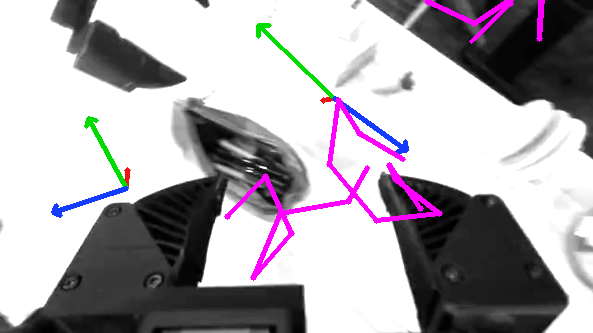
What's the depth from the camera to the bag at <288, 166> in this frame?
18.9 in

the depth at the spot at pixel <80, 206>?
19.8 in

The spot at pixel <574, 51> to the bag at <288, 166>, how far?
81.2 in

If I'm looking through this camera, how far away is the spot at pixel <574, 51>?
70.8 in

